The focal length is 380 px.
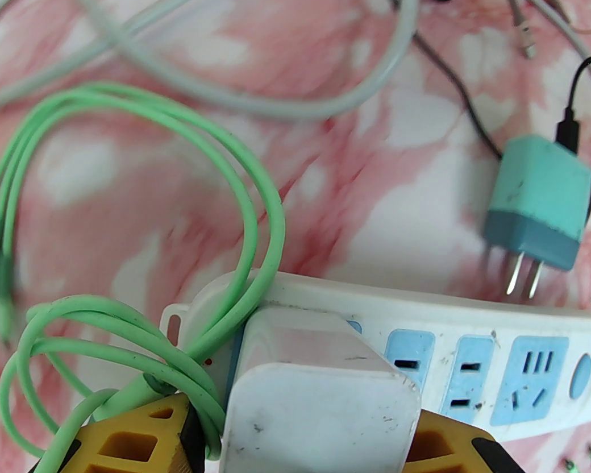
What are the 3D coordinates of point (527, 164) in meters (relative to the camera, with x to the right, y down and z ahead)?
(0.086, -0.025, 0.119)

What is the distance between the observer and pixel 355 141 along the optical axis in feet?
0.46

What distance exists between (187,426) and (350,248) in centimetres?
8.4

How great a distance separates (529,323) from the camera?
11.0 cm

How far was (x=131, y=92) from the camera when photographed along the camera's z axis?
0.12 metres

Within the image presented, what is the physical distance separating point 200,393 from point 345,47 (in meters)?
0.14

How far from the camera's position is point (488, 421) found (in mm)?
108

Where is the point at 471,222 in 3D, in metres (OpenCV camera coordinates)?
(0.072, -0.005, 0.144)

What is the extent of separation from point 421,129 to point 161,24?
11.5 centimetres

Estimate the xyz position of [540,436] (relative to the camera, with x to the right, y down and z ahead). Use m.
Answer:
(0.131, 0.106, 0.145)

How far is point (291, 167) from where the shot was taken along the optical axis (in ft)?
0.44

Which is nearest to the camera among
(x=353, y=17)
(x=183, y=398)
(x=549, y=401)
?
(x=183, y=398)

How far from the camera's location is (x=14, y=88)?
114 millimetres

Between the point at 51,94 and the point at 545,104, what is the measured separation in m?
0.23

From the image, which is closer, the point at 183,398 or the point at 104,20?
the point at 183,398

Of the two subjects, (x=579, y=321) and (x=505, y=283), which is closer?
(x=579, y=321)

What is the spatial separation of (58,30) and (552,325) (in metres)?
0.23

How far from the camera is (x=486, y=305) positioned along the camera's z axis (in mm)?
111

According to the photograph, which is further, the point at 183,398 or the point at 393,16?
the point at 393,16

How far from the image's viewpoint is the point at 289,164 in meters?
0.14

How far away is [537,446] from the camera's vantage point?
5.68 inches

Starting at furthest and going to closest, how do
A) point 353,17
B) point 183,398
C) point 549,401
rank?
point 353,17
point 549,401
point 183,398

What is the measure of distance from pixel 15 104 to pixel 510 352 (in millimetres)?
211
